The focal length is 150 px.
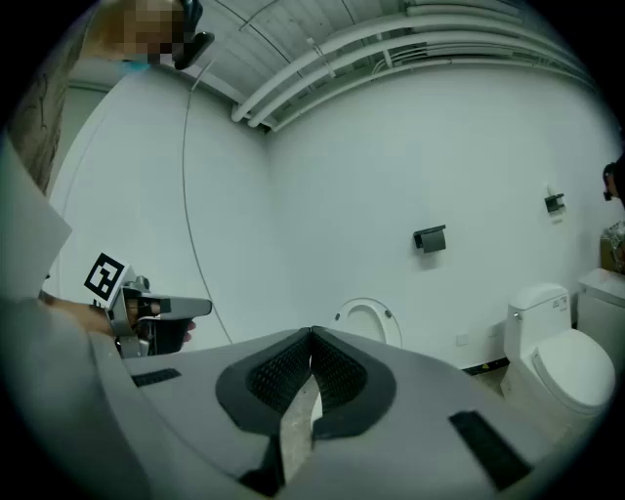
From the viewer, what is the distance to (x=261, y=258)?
3.584 ft

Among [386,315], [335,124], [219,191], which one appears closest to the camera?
[386,315]

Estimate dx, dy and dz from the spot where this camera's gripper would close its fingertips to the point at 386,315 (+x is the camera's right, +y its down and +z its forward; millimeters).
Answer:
(349, 251, 514)

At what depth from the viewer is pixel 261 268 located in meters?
1.074

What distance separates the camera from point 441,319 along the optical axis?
71.0cm

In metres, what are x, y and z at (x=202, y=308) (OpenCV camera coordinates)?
(-0.148, 0.076, 0.162)

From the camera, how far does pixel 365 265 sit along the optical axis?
3.187 ft

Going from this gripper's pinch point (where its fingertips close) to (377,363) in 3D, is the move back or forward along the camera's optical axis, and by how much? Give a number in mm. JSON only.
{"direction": "back", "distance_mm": 47}

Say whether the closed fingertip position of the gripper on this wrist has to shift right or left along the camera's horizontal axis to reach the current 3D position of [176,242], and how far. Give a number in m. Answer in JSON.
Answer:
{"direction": "left", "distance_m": 0.736}

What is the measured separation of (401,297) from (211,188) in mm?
1462

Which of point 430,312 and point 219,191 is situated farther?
point 219,191

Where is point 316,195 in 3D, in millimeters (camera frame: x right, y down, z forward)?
(26, -450, 1147)

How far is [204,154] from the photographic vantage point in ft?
2.663

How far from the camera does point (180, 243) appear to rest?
643 millimetres

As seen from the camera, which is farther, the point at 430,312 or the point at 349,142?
the point at 349,142

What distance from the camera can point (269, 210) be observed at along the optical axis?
126.5 centimetres

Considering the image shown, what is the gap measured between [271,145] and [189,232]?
1315 mm

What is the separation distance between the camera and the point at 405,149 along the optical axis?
31.17 inches

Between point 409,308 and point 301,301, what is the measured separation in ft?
2.780

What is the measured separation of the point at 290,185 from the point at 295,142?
0.466m

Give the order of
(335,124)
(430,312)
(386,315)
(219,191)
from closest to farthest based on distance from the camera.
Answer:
1. (386,315)
2. (430,312)
3. (219,191)
4. (335,124)

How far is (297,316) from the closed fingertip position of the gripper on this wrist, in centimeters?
127.7

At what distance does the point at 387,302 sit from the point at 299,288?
712mm

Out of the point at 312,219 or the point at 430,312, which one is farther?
the point at 312,219

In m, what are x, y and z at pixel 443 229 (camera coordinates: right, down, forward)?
(0.786, -0.129, 0.714)

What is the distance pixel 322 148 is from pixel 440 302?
144.2 centimetres

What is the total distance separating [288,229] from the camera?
1.299 meters
